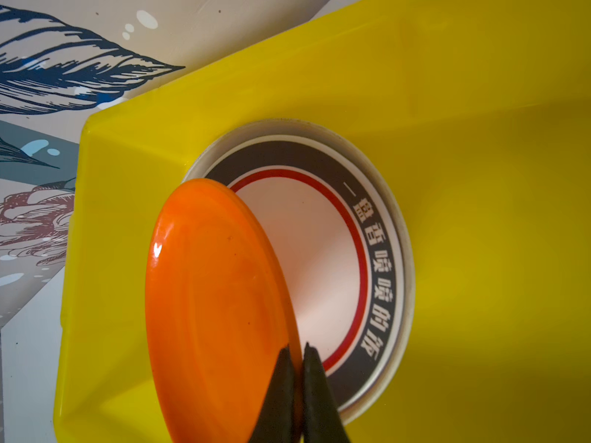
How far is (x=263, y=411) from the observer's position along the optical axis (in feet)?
0.215

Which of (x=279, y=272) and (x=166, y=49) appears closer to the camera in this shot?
(x=279, y=272)

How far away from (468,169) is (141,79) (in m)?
0.291

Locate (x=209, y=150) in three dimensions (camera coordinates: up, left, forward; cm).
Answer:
(5.2, 6.7, 19.3)

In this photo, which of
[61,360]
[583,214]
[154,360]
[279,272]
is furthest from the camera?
[61,360]

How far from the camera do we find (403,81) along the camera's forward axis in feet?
0.424

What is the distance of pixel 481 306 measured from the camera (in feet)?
0.489

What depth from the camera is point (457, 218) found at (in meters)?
0.158

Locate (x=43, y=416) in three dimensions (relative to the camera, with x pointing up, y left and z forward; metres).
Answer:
(-0.312, 0.429, 0.434)

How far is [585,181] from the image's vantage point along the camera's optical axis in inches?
5.13

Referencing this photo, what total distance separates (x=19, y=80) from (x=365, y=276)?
0.313 metres

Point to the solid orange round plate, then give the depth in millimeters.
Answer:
(214, 306), 158 millimeters

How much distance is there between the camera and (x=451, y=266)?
15.7cm

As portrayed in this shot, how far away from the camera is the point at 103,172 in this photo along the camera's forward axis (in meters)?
0.220

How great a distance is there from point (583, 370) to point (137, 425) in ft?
0.963

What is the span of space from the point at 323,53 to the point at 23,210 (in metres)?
0.427

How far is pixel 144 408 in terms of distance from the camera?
0.220 metres

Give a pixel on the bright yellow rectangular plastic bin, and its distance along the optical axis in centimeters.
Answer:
(520, 192), 14.3 centimeters

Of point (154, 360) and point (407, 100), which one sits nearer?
point (407, 100)
